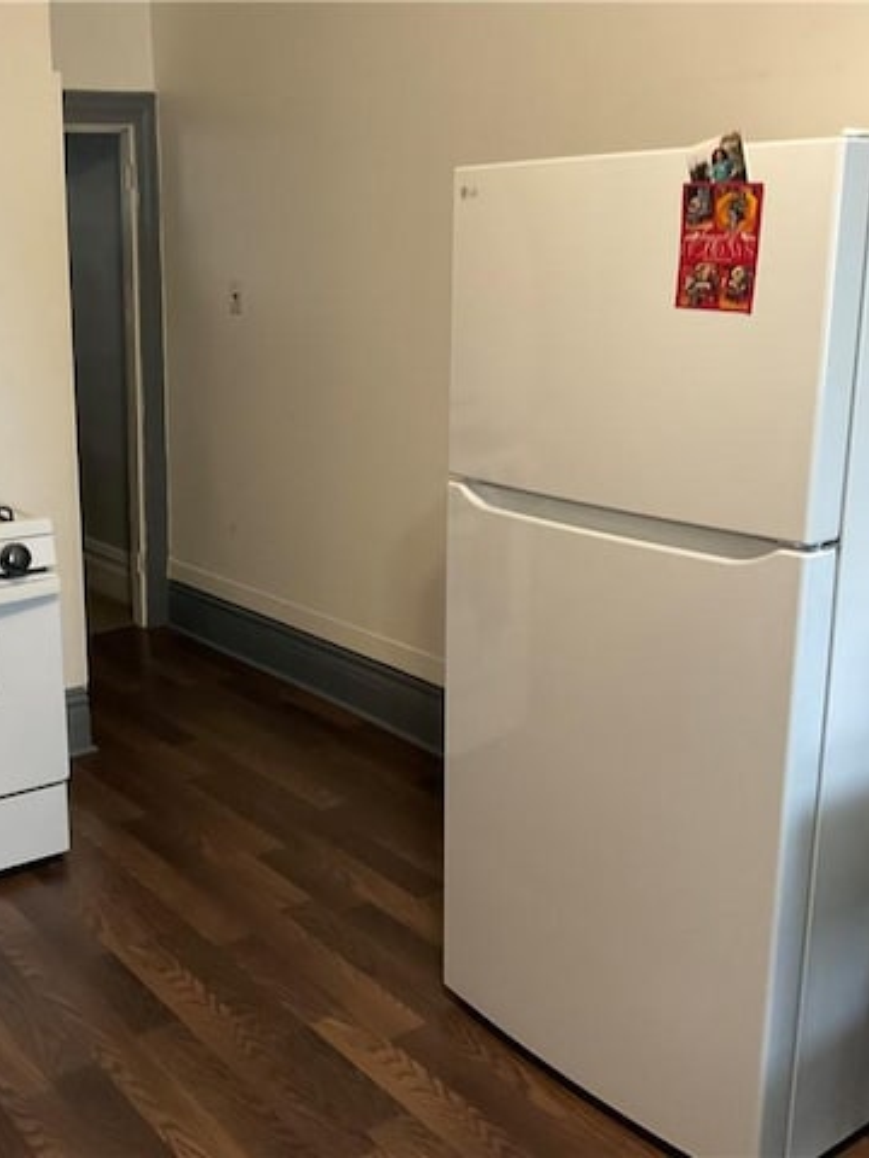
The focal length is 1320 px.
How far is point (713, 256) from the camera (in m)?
1.892
